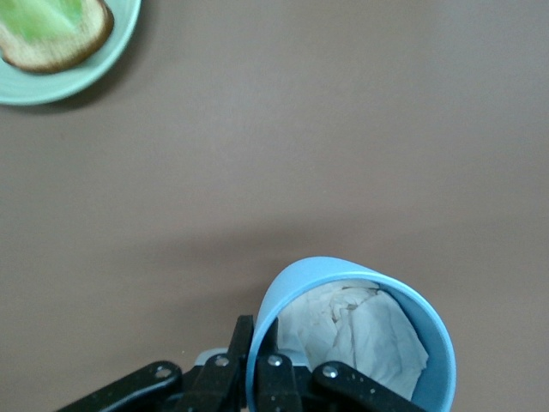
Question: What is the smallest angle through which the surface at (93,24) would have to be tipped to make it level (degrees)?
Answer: 23 deg

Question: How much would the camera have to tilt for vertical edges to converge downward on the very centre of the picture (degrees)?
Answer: 7 deg

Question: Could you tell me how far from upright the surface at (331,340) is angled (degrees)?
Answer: 71 deg

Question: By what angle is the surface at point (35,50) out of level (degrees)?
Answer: 33 deg

